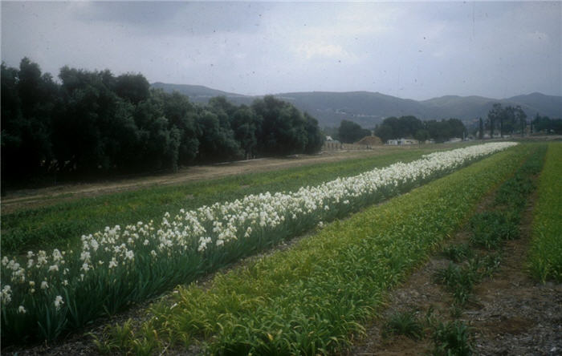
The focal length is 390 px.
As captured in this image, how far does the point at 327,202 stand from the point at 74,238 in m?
6.77

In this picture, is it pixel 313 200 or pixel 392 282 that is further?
pixel 313 200

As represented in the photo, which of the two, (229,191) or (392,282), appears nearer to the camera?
(392,282)

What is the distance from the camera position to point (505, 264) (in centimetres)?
738

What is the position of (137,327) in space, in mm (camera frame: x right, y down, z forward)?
(-1804, 1885, 4883)

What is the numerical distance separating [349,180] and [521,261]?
7.83 meters

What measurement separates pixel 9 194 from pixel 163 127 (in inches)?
447

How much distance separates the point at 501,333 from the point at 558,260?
266 cm

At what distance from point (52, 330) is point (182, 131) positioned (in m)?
27.5

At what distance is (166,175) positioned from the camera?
2794 cm

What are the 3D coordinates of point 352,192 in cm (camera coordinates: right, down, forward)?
(241, 50, 1300)

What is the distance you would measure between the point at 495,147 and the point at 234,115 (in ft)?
104

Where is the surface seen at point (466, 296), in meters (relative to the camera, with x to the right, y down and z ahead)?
(2.67, 1.70, 5.57)

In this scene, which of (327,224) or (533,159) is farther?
(533,159)

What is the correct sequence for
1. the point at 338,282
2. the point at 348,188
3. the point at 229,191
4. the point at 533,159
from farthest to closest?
1. the point at 533,159
2. the point at 229,191
3. the point at 348,188
4. the point at 338,282

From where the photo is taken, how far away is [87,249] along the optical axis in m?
6.61

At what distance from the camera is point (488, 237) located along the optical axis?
28.0 feet

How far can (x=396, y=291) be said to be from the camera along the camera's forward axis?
5984 millimetres

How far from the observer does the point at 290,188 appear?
57.1 ft

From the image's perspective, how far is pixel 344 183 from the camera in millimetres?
14578

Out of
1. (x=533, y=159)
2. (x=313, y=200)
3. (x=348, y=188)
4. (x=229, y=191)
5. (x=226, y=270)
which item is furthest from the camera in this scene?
(x=533, y=159)

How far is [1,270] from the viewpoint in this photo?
529 centimetres

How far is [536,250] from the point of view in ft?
23.5
